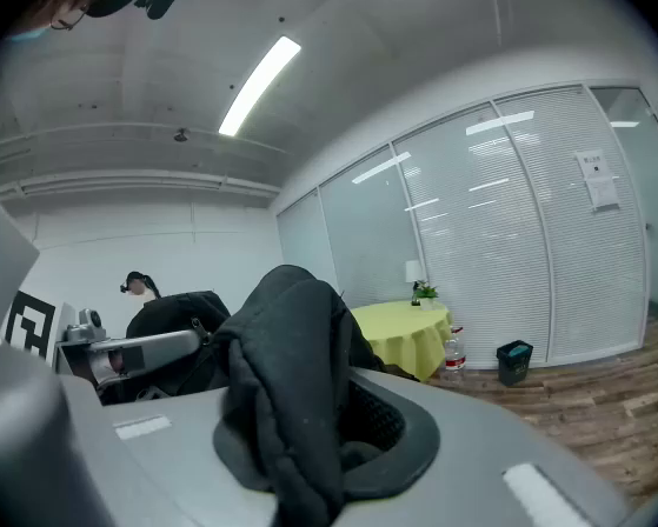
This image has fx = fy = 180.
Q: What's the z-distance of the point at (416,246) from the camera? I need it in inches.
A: 64.5 inches
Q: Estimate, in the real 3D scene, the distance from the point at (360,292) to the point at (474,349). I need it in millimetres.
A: 1360 millimetres
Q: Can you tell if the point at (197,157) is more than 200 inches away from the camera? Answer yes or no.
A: no
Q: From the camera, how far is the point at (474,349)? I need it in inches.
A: 49.7 inches
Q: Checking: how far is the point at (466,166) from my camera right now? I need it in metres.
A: 1.257 metres
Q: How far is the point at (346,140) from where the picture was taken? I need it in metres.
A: 2.063 metres
